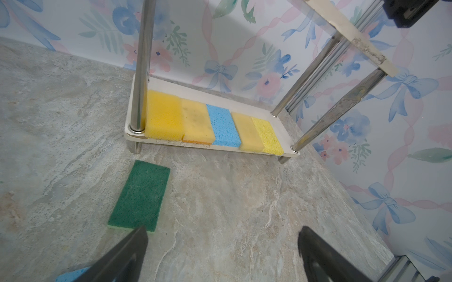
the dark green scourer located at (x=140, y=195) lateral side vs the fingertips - left
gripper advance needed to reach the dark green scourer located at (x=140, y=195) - 6.0 in
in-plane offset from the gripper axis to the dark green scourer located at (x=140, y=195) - 5.6 in to the left / 4.4 in down
